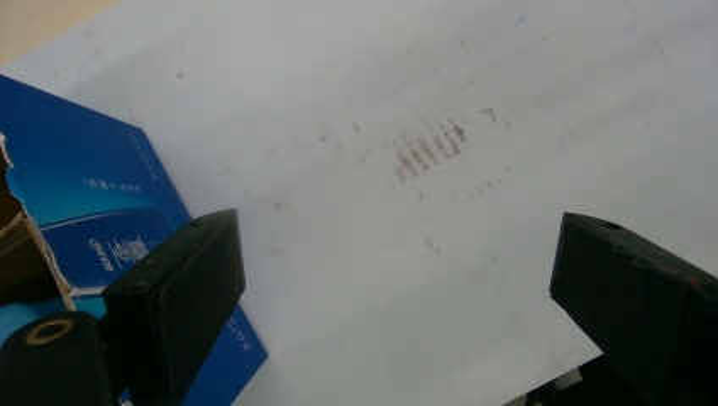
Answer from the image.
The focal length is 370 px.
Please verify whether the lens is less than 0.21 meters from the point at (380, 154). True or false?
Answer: false
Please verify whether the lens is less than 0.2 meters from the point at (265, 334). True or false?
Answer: false
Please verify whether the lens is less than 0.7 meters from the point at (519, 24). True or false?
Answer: true
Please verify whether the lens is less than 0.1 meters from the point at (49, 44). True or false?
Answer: false
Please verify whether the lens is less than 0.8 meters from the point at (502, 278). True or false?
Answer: true
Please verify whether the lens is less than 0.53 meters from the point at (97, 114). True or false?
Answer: true
